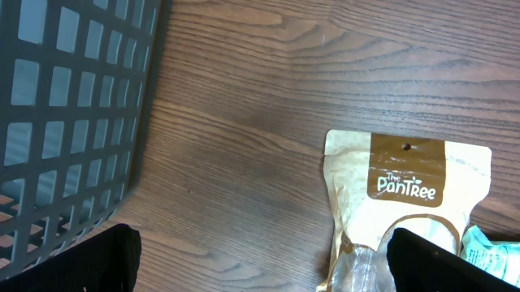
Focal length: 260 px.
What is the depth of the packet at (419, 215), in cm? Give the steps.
True size ≈ 13.2 cm
Opposite edges: (331, 210), (469, 218)
Apparent size = √((469 - 331)² + (218 - 210)²) = 138 px
Distance = focal length × true size / apparent size = 260 × 13.2 / 138 = 24.9 cm
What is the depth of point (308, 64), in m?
0.277
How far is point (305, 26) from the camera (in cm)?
27.4
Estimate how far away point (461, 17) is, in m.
0.246
